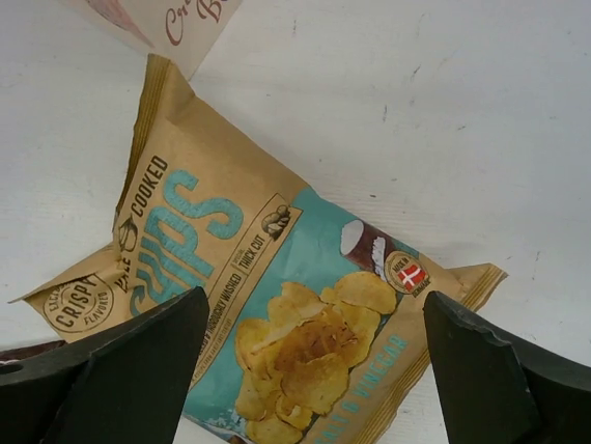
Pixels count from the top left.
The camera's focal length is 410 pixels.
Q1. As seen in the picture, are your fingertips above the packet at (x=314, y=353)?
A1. Yes.

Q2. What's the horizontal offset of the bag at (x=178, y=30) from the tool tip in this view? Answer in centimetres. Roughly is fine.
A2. Maybe 11 centimetres left.

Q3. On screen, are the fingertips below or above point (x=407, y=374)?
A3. In the shot, the fingertips are above point (x=407, y=374).

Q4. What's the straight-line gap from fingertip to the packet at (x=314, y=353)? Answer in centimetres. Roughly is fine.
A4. Looks like 10 centimetres.

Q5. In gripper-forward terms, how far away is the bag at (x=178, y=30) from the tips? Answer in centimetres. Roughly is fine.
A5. 23 centimetres in the pointing direction.

